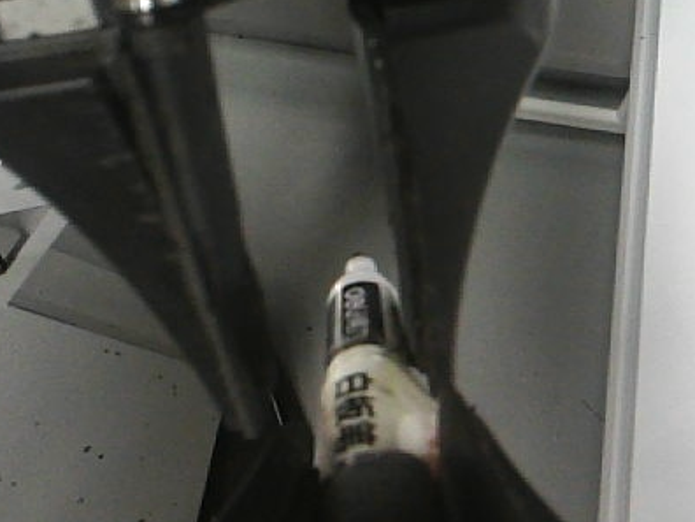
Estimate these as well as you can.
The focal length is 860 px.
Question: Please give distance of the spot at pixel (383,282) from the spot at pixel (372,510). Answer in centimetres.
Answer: 8.1 cm.

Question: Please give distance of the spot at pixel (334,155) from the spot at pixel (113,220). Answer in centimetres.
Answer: 113.7 cm.

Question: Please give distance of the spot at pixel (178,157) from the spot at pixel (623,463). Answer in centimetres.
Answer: 35.9 cm.

